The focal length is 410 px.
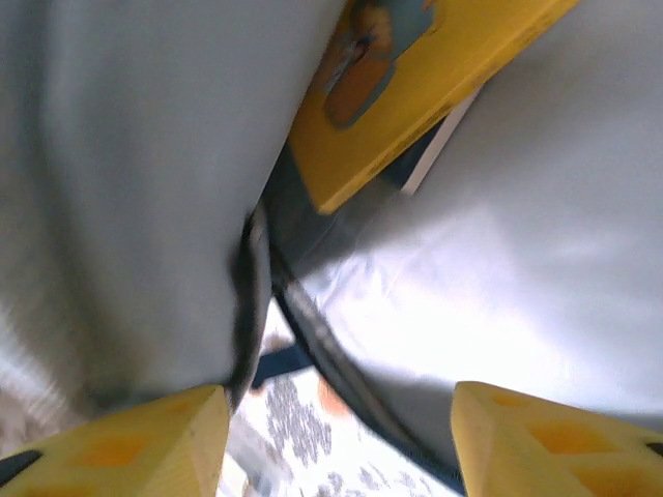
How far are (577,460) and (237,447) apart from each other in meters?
0.363

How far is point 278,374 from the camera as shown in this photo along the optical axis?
0.341m

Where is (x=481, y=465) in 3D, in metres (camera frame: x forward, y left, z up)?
(0.078, -0.029, -0.042)

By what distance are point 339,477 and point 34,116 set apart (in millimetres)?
282

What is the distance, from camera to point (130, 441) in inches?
2.76

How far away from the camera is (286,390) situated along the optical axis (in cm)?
33.5

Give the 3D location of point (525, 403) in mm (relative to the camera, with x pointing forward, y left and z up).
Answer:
(78, -37, -30)

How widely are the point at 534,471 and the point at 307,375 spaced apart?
10.82 inches

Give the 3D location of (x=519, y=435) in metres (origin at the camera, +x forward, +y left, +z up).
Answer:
(0.068, -0.031, -0.032)

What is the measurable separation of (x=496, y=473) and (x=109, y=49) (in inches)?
4.52

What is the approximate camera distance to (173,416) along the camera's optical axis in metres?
0.075

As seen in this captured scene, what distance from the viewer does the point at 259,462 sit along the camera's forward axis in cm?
34.5

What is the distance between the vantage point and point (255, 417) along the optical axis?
359 millimetres

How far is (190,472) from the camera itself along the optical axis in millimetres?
73

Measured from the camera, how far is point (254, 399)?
366 mm

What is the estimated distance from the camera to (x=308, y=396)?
1.035 ft
